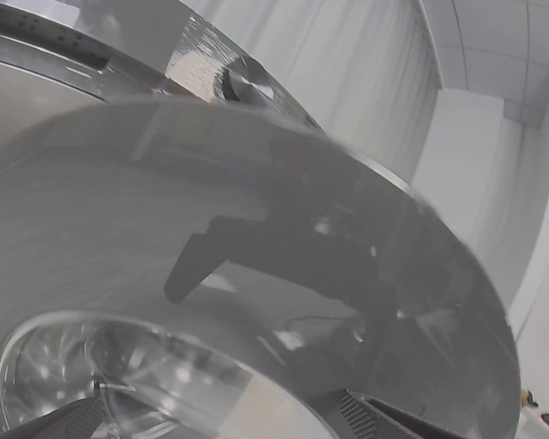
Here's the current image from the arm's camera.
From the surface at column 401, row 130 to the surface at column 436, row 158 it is 78.6 centimeters.
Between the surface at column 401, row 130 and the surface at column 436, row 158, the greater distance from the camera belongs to the surface at column 436, row 158.
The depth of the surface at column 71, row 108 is 15.6 centimeters.
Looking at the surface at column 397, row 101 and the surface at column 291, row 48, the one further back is the surface at column 397, row 101.
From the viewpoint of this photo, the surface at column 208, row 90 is 22.9 centimeters away.
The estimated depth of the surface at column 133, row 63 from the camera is 17.7 centimeters.
